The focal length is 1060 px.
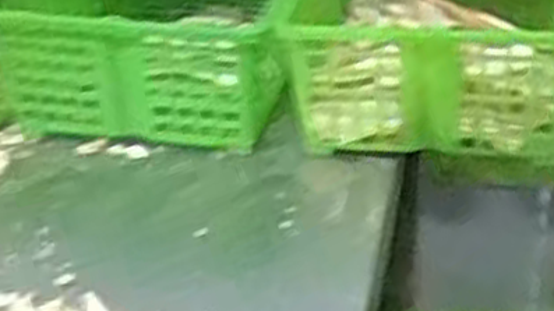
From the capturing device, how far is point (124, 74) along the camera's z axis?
2.620ft

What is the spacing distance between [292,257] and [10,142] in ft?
0.889

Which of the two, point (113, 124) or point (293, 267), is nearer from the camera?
point (293, 267)

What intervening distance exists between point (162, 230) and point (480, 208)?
525 millimetres

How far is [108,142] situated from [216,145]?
0.286 ft

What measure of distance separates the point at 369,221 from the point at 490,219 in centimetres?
48.3

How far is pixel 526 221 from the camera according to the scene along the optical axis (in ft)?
3.810

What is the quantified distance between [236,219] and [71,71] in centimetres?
17.4

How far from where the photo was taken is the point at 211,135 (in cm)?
78.1

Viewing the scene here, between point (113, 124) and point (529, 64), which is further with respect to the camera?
point (113, 124)

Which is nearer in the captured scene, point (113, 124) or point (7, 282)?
point (7, 282)

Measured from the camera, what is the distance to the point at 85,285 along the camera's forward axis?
0.653 m

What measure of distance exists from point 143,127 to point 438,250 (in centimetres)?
46.0

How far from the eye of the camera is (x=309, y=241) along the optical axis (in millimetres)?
688

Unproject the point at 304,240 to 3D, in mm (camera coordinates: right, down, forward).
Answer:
(18, 55, 690)

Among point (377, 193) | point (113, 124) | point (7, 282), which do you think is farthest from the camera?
point (113, 124)

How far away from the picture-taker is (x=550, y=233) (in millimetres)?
1155

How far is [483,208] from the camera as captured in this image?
1.141 metres

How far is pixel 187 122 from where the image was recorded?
779 mm

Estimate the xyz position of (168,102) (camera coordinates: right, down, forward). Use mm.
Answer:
(-78, -38, 769)

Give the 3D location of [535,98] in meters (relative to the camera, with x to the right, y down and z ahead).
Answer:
(0.186, -0.041, 0.756)

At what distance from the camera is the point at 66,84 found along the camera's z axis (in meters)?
0.785

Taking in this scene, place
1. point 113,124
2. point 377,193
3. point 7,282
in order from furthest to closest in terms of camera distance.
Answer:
point 113,124 > point 377,193 > point 7,282
